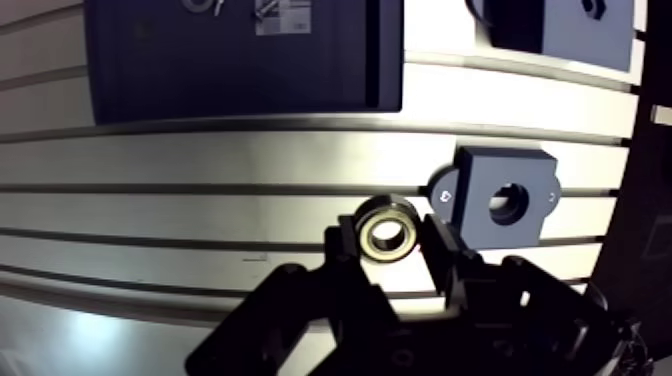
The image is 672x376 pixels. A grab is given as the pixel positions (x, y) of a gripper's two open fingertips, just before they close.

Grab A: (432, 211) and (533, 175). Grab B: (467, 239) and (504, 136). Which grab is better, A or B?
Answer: B

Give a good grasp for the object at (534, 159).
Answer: [[476, 244], [495, 138]]

